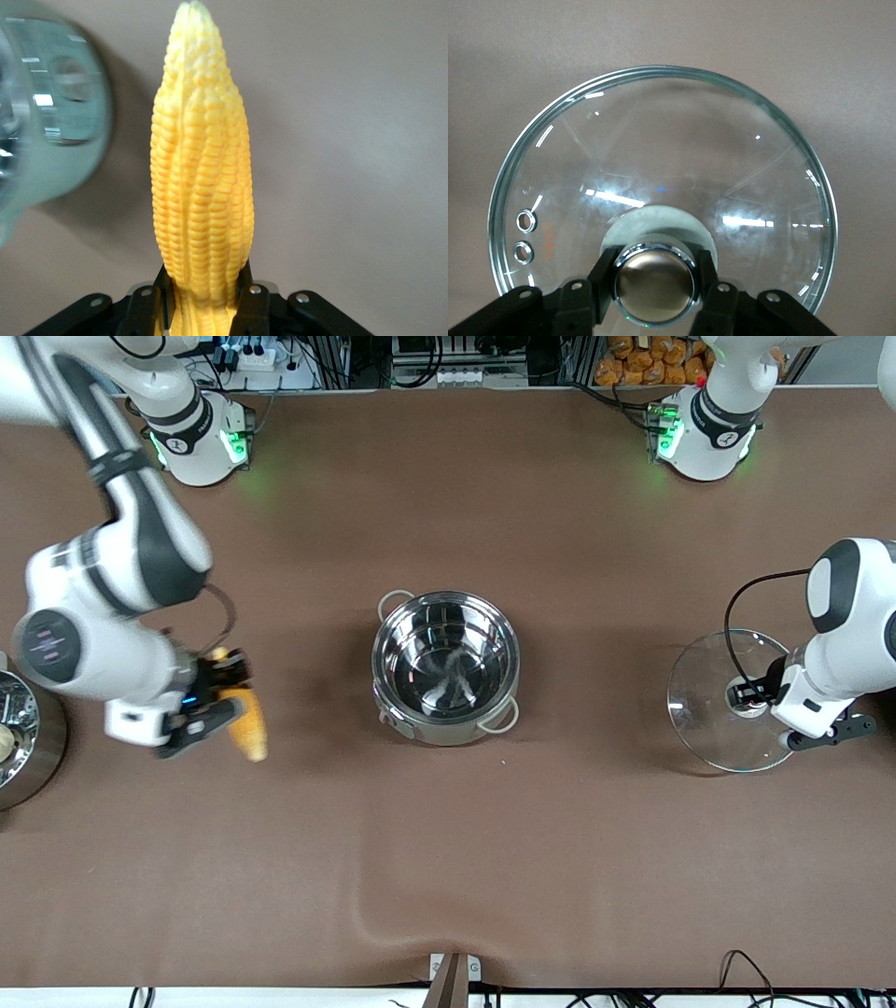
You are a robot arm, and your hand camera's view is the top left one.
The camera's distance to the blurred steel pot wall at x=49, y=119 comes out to 9.3 inches.
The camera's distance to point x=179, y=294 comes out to 5.0 inches.
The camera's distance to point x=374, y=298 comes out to 13.0 inches.
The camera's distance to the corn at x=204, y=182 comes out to 4.0 inches.
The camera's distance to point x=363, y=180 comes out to 11.8 inches.
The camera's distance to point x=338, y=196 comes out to 12.2 inches.
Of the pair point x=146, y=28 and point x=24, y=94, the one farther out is point x=146, y=28.
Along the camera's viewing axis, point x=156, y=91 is 12.7 inches out.
